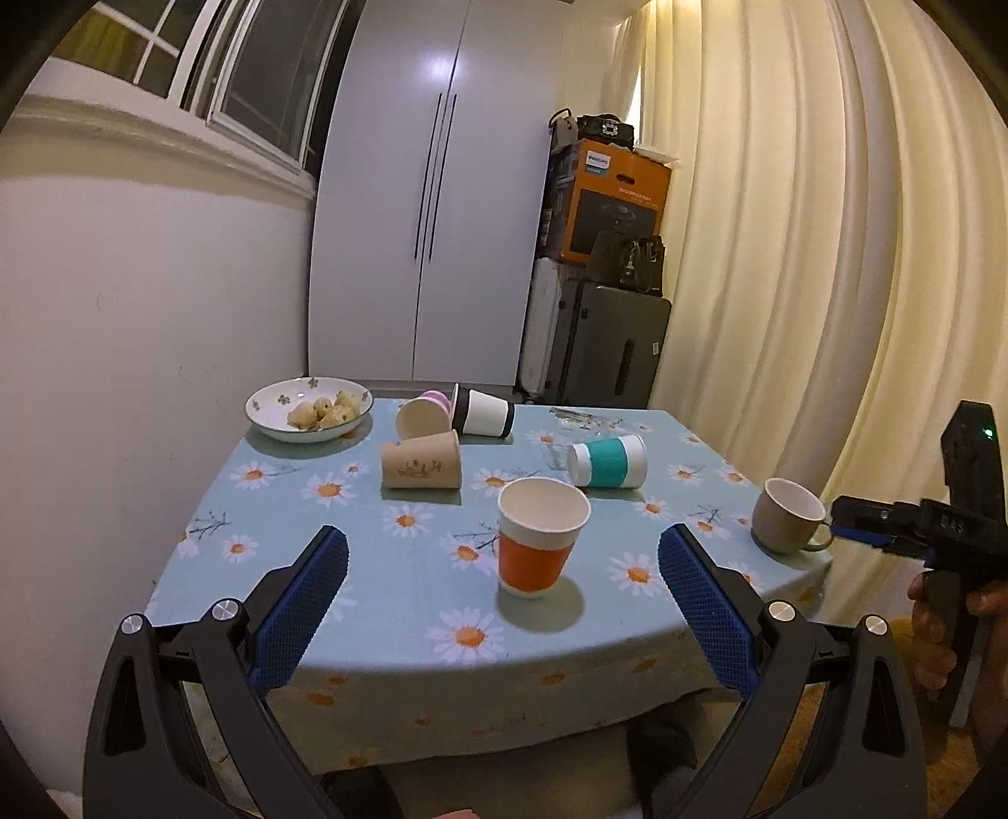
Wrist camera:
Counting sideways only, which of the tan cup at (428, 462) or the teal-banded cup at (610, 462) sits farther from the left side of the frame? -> The teal-banded cup
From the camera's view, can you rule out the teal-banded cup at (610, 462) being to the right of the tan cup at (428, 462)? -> No
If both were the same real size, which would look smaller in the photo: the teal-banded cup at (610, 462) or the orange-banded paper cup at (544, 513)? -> The teal-banded cup
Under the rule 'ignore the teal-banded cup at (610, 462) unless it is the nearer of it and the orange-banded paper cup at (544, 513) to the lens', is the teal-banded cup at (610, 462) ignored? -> Yes
